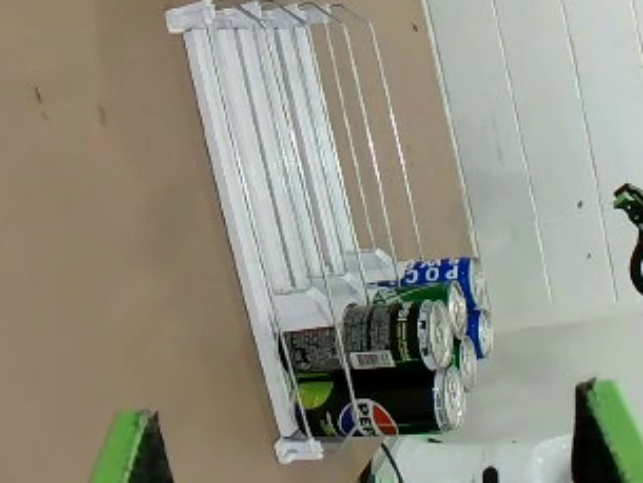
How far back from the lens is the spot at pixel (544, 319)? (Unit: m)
2.189 m, roughly.

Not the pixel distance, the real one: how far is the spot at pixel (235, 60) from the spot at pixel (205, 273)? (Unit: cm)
That's roughly 18.7 cm.

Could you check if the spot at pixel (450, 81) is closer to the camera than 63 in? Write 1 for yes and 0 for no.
0

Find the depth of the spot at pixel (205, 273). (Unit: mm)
Roughly 574 mm from the viewpoint.

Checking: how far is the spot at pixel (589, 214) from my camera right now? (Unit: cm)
207.3 cm or so.

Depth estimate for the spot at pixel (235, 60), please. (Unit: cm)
Maybe 63.2 cm.

